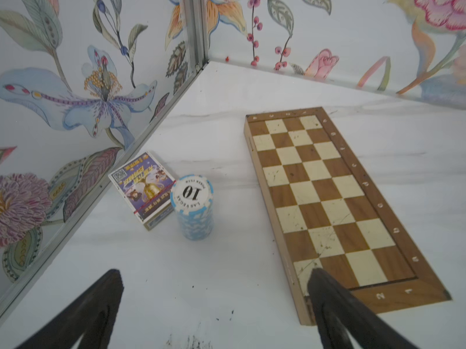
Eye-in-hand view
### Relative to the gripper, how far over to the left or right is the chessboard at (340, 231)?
Right by 12.1 centimetres.

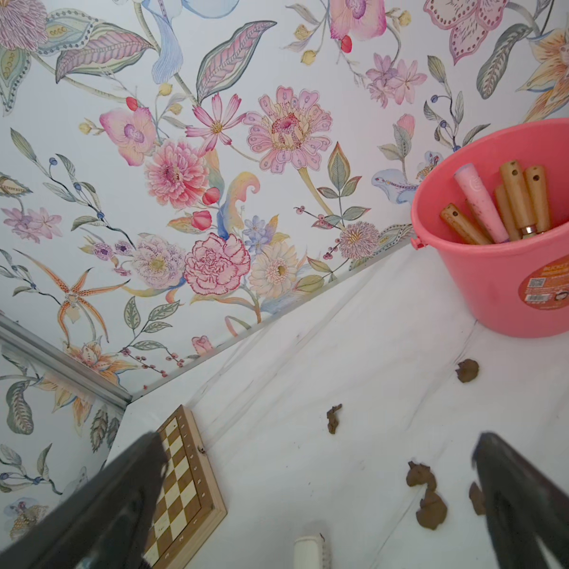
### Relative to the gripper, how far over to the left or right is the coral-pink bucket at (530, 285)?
Right by 22.5 centimetres.

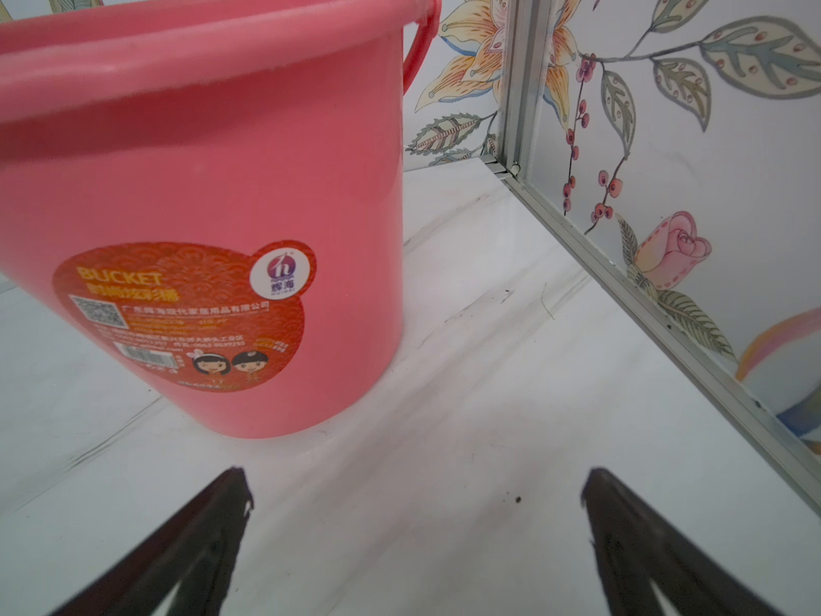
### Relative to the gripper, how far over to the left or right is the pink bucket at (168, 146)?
Left by 6.0 centimetres.

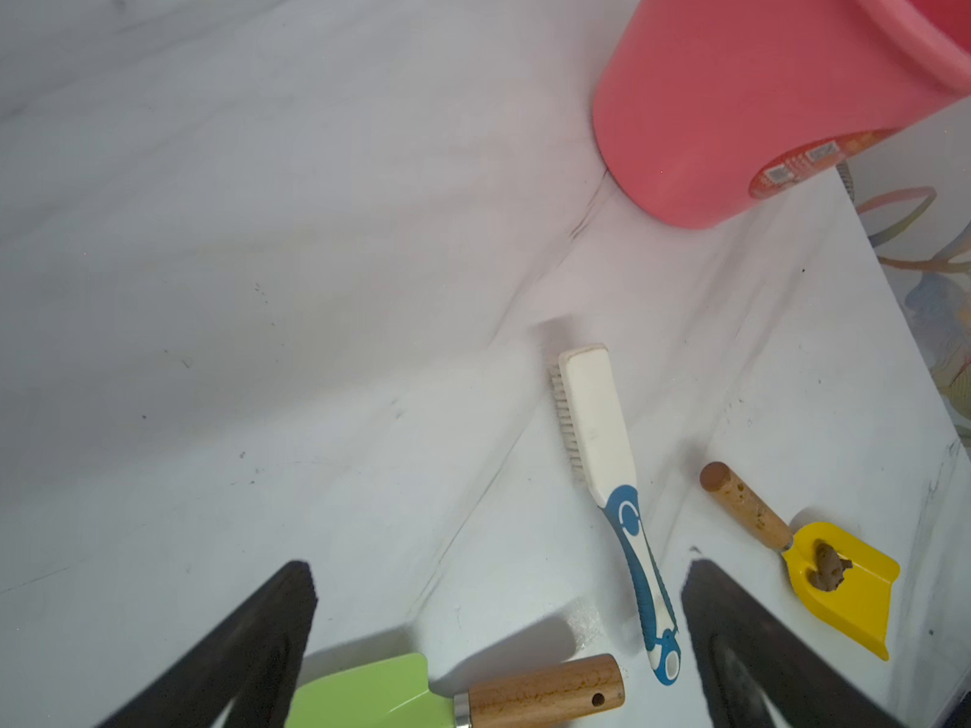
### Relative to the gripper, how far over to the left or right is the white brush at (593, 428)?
Right by 5.6 centimetres.

